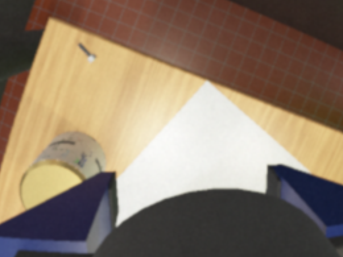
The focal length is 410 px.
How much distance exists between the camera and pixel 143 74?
458mm

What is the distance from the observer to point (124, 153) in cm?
48.2

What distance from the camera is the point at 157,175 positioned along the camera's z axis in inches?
19.27

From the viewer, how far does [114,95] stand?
18.24 inches

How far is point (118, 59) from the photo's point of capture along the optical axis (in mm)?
453

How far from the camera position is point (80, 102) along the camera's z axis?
464 mm
